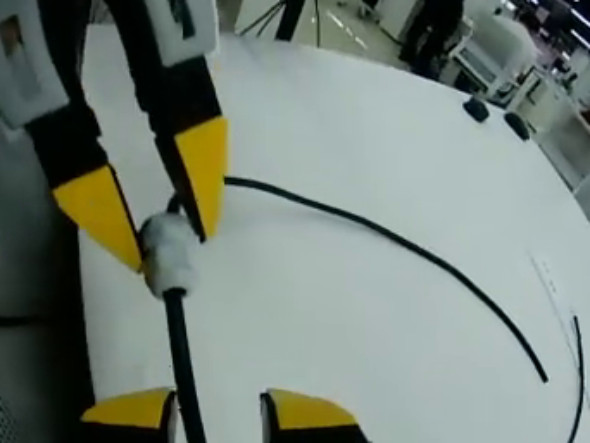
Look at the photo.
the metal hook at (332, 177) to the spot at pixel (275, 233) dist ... metal hook not visible
depth of the spot at pixel (525, 124) ... 89.8 cm
